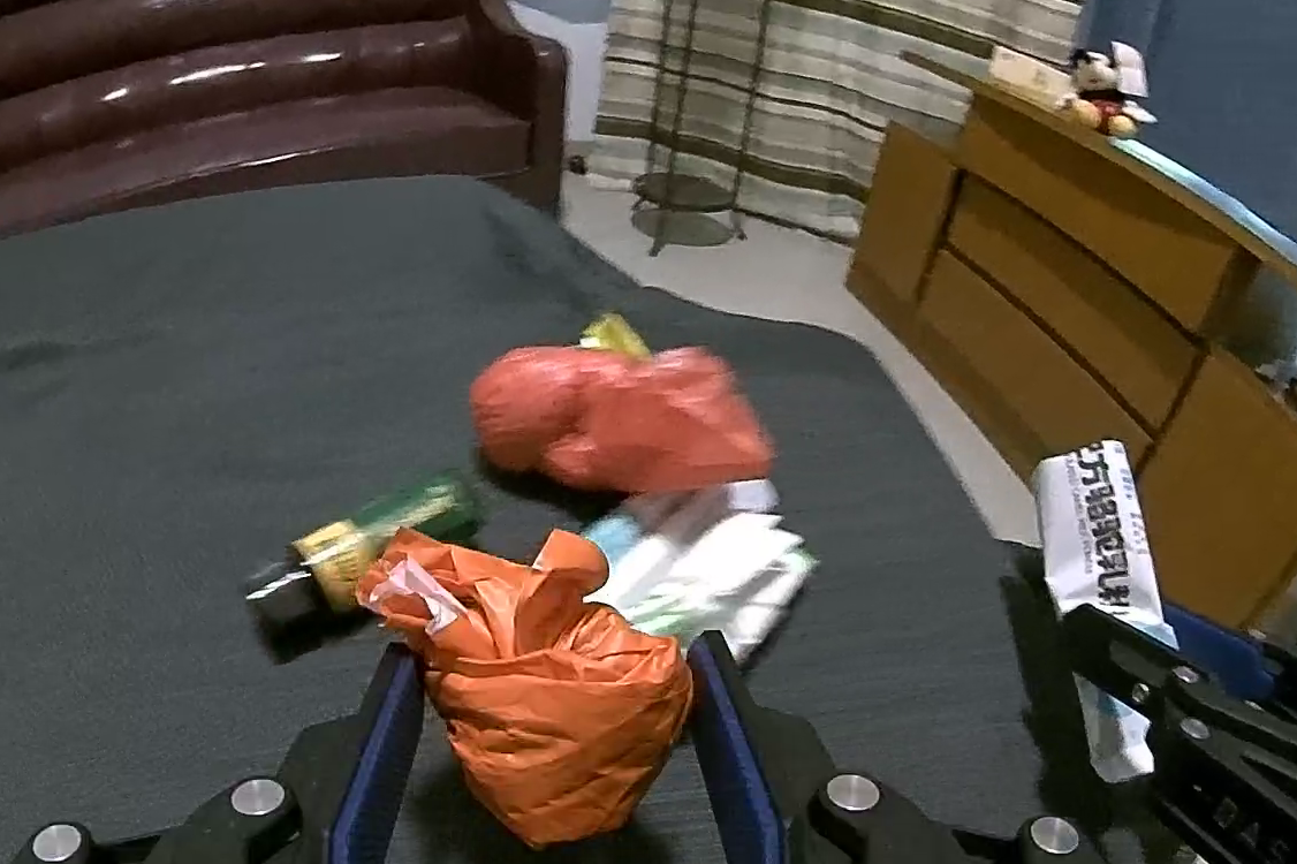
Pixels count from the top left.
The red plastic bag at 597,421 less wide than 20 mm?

no

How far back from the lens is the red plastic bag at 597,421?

~196 mm

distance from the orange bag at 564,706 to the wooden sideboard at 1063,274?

~1262 mm

